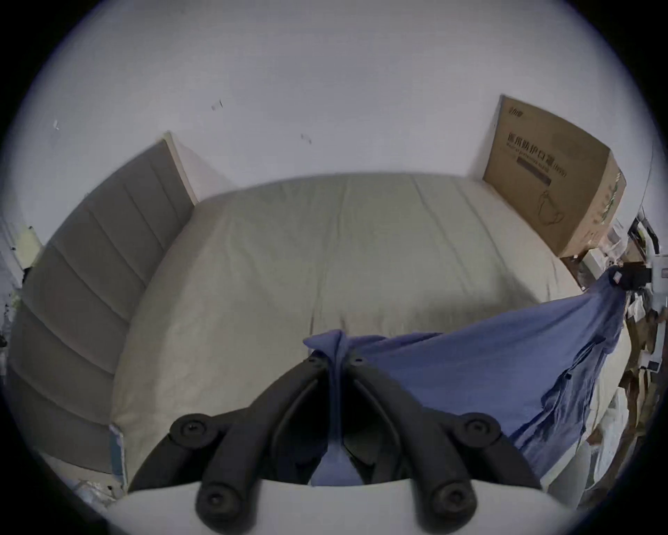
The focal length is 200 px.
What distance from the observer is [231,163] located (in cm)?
70.6

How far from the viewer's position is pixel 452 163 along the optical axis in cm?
76.7

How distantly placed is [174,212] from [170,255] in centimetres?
21.3

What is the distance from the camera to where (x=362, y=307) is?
37.5cm

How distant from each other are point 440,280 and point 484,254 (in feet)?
0.630

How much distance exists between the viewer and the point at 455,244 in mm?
474

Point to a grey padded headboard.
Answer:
(96, 281)

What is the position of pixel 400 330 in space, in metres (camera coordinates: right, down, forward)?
(0.120, 0.113, 0.338)

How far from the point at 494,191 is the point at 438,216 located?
20.72 inches

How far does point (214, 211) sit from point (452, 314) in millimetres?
854

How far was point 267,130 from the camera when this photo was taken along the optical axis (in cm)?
62.8

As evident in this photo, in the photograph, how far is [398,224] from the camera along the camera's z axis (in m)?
0.535

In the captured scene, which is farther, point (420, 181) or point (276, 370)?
point (420, 181)

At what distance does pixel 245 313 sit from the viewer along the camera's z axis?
0.378 metres

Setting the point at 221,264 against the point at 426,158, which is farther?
the point at 426,158

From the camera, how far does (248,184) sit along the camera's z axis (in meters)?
0.794

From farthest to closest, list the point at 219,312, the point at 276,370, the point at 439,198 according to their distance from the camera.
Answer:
the point at 439,198 > the point at 219,312 > the point at 276,370

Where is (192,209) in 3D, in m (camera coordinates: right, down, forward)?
(-0.658, -0.274, 0.744)
